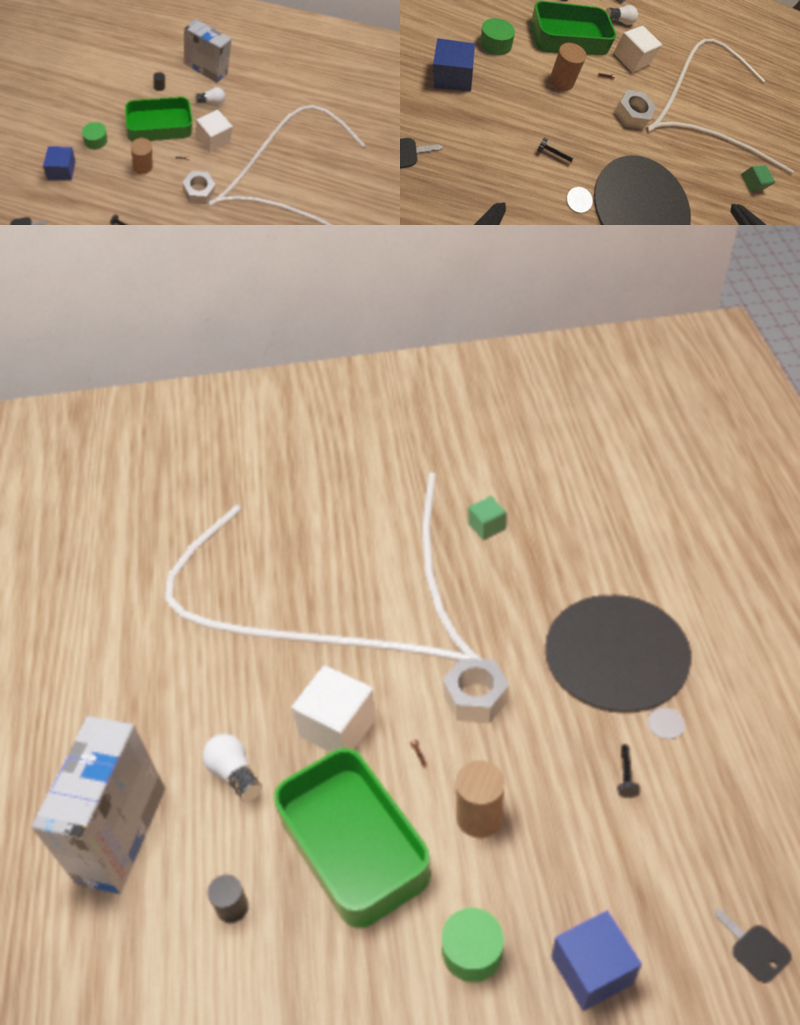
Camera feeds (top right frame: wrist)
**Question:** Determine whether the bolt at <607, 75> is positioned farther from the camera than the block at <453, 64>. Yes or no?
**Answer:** yes

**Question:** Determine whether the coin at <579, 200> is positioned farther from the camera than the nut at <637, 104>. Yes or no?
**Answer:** no

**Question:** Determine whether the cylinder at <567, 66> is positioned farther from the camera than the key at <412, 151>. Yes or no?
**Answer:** yes

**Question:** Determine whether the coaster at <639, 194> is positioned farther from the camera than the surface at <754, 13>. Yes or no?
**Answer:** no

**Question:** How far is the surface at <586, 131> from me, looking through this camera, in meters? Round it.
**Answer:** roughly 0.36 meters

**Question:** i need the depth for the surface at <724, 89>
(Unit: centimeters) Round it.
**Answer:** roughly 49 centimeters

